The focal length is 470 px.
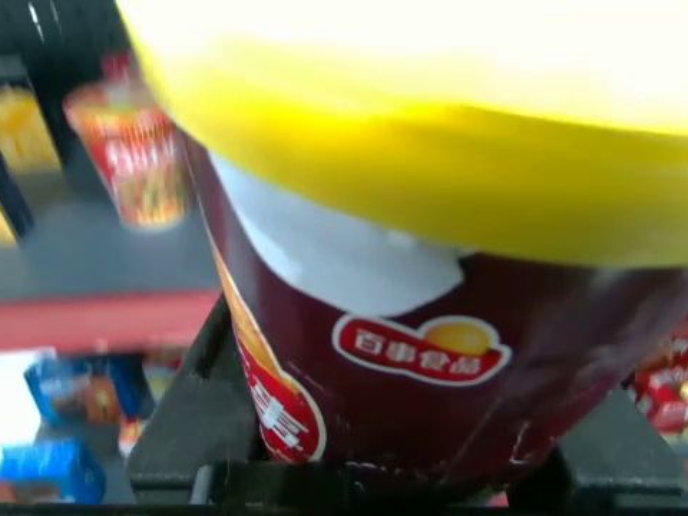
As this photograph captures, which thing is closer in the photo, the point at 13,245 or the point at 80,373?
the point at 13,245

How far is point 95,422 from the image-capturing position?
27.01 inches

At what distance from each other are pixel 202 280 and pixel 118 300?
63mm

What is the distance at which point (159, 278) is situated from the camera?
1.223ft

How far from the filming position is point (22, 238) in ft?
1.325

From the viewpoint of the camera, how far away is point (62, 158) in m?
0.499

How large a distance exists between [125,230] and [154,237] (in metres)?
0.029

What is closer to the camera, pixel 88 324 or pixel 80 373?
pixel 88 324

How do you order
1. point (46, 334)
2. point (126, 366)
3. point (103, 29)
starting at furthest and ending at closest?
point (126, 366), point (103, 29), point (46, 334)

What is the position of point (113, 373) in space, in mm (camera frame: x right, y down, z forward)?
(-305, 154, 631)

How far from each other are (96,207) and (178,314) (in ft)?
0.519

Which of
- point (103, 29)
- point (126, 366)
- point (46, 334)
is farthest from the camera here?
point (126, 366)

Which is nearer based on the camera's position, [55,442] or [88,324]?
[88,324]

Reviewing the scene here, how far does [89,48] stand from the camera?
0.508 meters

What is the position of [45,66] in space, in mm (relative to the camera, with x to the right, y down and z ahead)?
(-320, -205, 512)

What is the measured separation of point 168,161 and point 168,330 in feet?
0.448

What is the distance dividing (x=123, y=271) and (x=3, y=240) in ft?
0.379

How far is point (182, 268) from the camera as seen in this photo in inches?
15.06

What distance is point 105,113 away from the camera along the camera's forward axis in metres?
0.357

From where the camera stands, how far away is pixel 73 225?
1.378ft

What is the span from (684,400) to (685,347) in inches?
4.88

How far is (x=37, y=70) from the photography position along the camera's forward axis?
0.457 meters

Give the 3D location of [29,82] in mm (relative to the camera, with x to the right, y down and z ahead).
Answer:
(-293, -164, 445)
